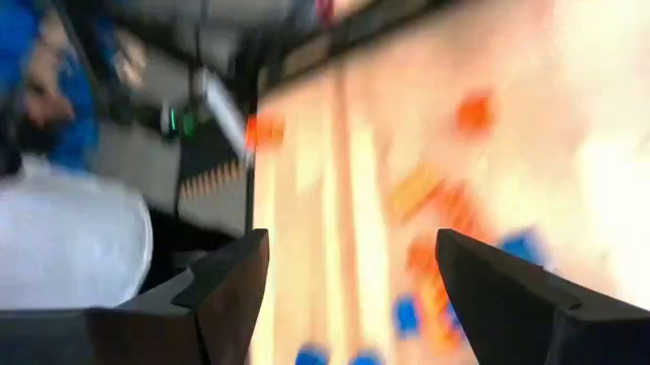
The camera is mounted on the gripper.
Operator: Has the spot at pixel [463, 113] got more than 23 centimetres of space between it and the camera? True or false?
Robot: true
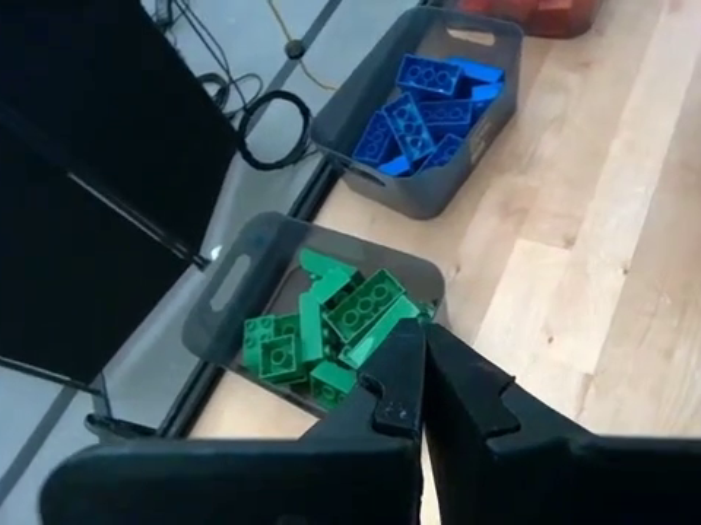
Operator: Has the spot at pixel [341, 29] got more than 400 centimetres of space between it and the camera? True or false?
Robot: false
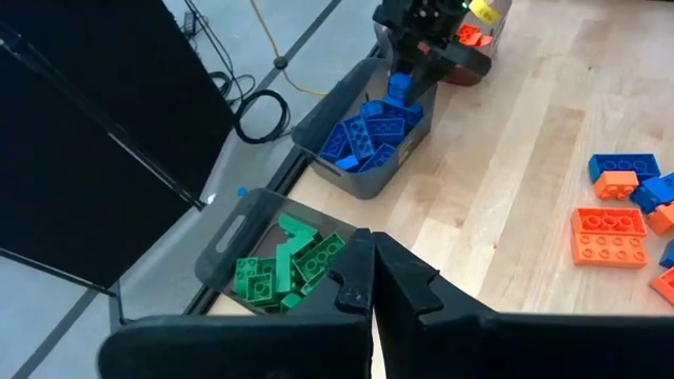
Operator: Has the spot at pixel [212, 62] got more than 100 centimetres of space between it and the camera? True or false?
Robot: true
